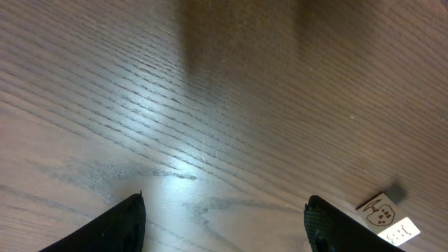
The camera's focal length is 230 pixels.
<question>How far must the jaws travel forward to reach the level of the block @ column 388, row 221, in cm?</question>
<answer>6.7</answer>
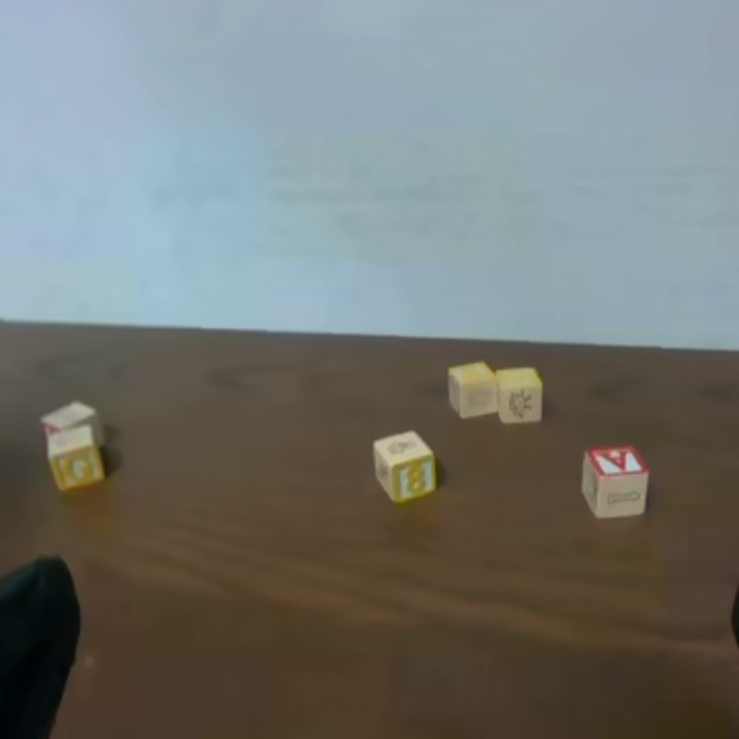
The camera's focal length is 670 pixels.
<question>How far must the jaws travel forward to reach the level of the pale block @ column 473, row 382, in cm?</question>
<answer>37.1</answer>
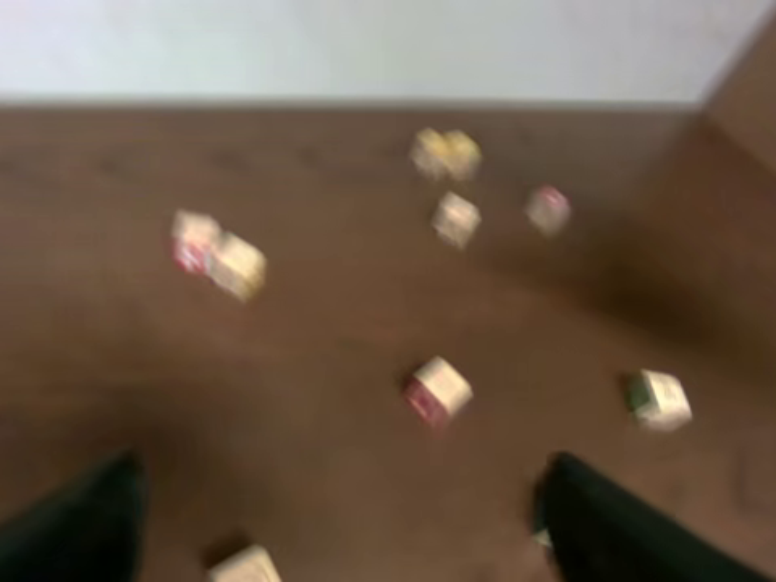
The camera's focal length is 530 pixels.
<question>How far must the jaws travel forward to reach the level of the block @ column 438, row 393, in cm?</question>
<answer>23.8</answer>
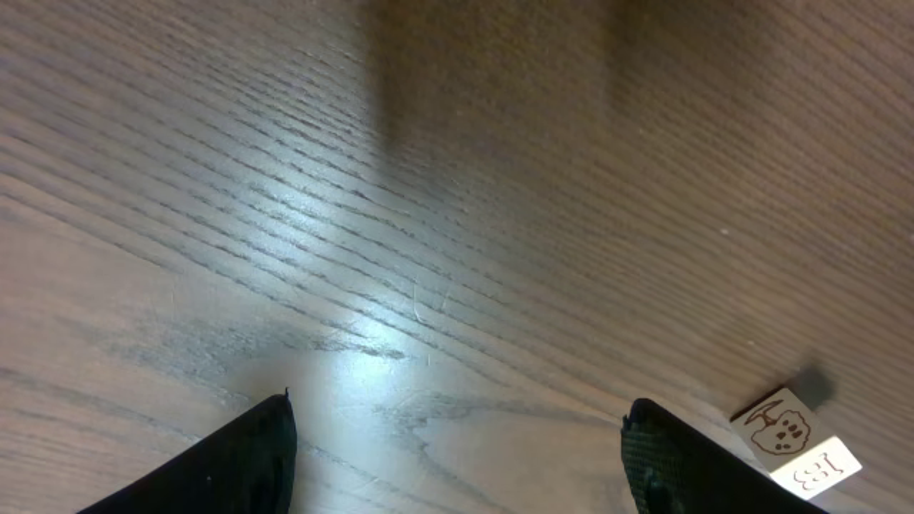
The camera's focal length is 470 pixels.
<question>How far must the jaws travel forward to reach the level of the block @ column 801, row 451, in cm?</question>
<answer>6.5</answer>
